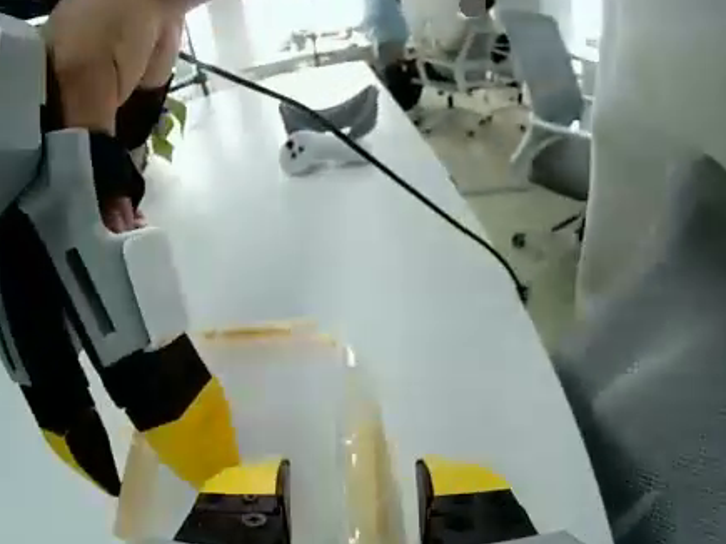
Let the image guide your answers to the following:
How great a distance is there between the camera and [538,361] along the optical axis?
22.2 centimetres

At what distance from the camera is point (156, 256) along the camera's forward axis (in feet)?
0.27

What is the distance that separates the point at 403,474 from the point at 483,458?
0.158ft

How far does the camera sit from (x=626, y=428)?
162mm

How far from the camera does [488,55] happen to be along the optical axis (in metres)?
2.31

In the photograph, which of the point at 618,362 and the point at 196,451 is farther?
the point at 618,362

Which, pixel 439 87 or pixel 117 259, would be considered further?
pixel 439 87

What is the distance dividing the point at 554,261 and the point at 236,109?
132.9 centimetres

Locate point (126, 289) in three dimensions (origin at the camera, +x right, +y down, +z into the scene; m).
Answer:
(-0.060, 0.003, 0.075)

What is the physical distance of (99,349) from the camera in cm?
7.5

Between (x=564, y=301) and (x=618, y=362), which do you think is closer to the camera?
(x=618, y=362)

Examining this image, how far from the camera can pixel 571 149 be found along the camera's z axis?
1010 millimetres

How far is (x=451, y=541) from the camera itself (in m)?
0.06

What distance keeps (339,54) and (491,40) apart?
1326 mm

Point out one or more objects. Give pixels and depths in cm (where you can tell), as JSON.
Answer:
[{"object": "container", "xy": [271, 392], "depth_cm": 23.0}, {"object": "black cable", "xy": [388, 172]}, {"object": "yellow latch", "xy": [257, 334], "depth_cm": 27.3}]

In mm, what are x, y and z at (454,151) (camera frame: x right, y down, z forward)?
(631, -838, 2294)

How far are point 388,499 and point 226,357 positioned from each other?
6.43 inches

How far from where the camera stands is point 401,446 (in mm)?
191
